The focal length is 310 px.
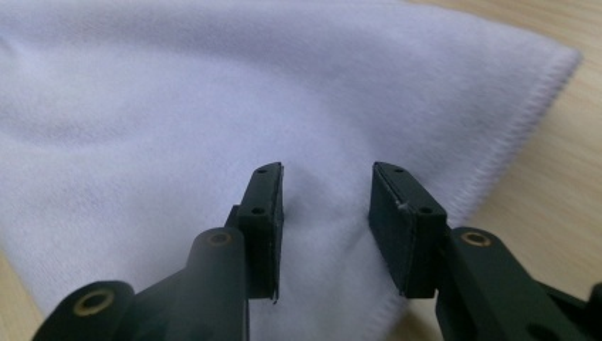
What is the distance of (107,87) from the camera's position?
0.533ft

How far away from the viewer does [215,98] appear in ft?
0.477

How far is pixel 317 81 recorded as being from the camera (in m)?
0.132

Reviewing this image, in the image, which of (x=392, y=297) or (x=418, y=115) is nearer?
(x=392, y=297)

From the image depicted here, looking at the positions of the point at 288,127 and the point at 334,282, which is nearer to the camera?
the point at 334,282

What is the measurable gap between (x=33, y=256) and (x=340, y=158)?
11.9 centimetres

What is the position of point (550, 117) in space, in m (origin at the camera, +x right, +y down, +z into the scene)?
(0.100, -0.021, 0.123)

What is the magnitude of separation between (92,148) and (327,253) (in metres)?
0.121

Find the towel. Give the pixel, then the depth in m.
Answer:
(178, 105), 0.147 m

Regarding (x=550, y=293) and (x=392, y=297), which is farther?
(x=392, y=297)

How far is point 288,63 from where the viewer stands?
0.139 meters

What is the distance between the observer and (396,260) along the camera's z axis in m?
0.078

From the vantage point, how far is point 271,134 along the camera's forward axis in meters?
0.127

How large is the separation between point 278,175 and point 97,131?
0.109 meters

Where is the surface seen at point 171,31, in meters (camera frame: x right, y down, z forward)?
(-0.070, -0.075, 0.166)

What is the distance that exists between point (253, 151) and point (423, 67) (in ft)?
0.232

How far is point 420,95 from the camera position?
4.21 inches

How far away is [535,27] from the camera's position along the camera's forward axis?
0.146m
